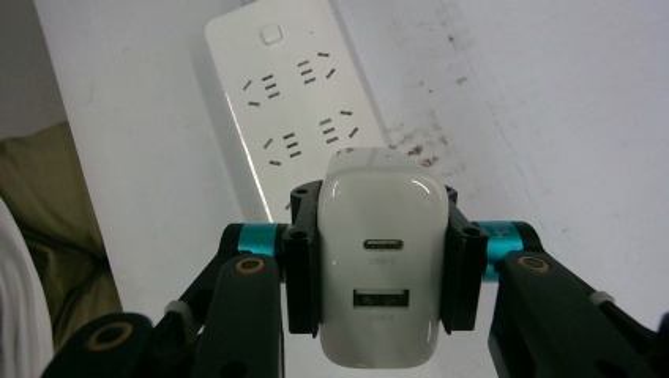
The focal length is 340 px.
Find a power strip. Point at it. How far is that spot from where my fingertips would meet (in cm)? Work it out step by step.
Where the fingertips would meet: at (361, 208), depth ≈ 11.2 cm
Power strip: at (300, 106), depth ≈ 22.2 cm
Ahead = object depth − fingertip depth = 22.2 − 11.2 = 11.0 cm
Right of the fingertips ≈ -3.0 cm
Down from the fingertips ≈ -6.0 cm
Total distance = √(ahead² + right² + down²) = √(11.0² + (-3.0)² + (-6.0)²) = 12.9 cm
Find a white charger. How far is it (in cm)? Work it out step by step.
Position in the image: (384, 197)
Opposite edges: (322, 258), (442, 258)
Size in pixels = 442 − 322 = 120 px
True size ≈ 2.9 cm
Distance from the camera = focal length × true size ÷ size in pixels = 340 × 2.9 ÷ 120 = 8.2 cm
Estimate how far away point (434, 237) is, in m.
0.082
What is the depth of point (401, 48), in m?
0.249
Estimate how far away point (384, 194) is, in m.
0.080
